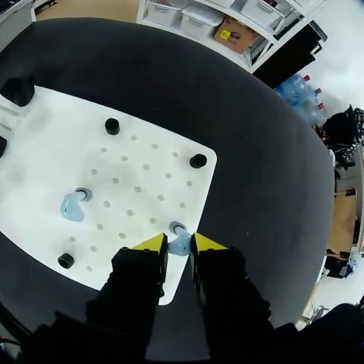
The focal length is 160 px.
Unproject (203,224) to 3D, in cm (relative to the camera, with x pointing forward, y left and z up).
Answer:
(14.5, -2.0, -3.9)

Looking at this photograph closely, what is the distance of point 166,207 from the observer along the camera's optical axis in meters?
0.132

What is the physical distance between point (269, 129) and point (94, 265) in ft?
0.838

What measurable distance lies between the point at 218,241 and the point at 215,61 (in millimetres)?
235

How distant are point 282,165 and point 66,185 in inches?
9.85

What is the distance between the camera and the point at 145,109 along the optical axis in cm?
14.3

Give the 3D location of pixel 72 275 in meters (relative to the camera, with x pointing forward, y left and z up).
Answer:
(0.097, 0.095, -0.082)

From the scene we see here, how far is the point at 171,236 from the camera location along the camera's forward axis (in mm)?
130

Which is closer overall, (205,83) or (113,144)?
(113,144)

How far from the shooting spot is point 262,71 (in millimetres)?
1168

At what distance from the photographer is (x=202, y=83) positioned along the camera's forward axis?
6.58 inches

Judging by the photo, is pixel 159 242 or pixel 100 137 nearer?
pixel 159 242

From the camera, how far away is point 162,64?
155 mm

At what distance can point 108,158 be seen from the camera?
122 mm

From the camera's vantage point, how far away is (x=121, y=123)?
0.421 ft

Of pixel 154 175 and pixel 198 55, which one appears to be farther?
pixel 198 55

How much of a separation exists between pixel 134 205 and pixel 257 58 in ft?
5.884
